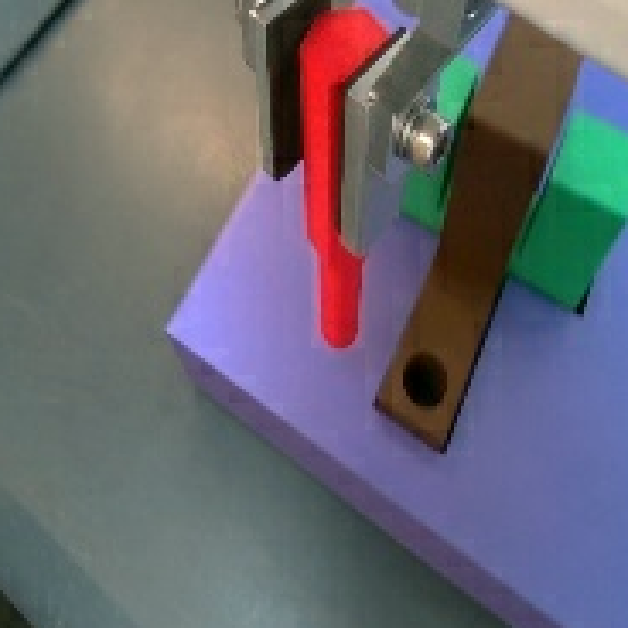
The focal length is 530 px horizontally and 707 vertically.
true distance pixel <390, 206> to pixel <127, 39> - 0.330 metres.
pixel <489, 182> range from camera - 0.202 metres.
further back: pixel <346, 56> or pixel <25, 431> - Pixel <25, 431>.
farther of pixel <121, 250> and pixel <390, 206> - Pixel <121, 250>.
pixel <127, 39> camera distance - 0.400 metres.
